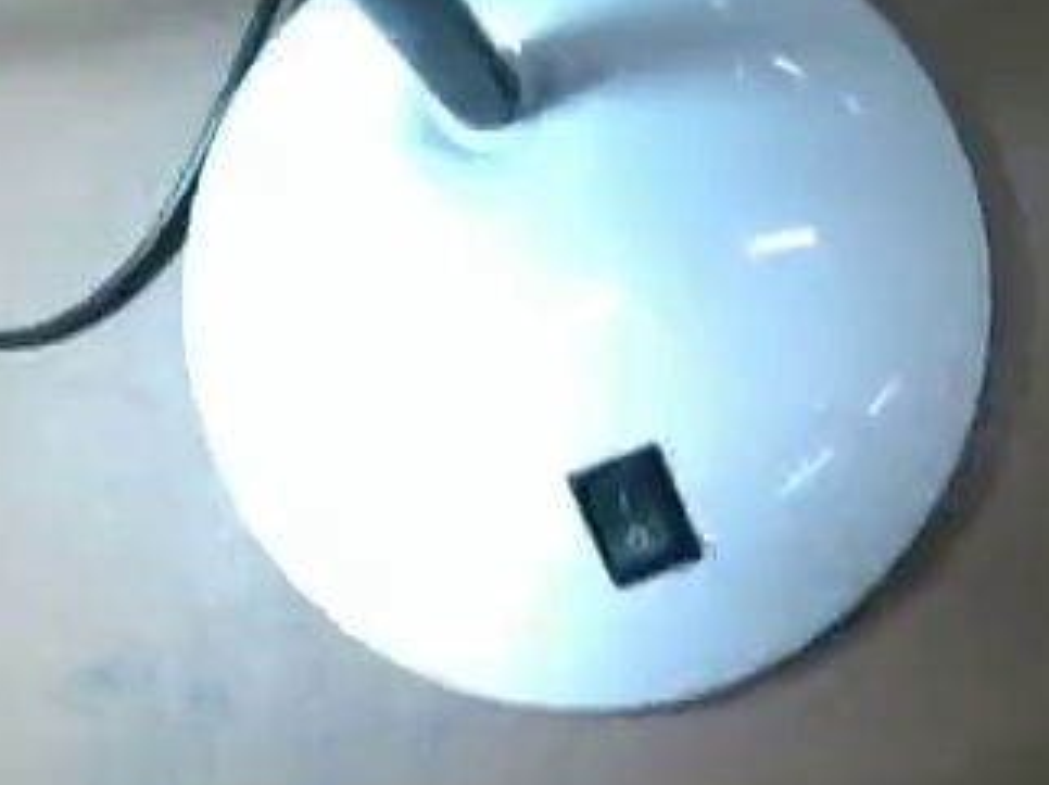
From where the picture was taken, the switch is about twenty centimetres away.
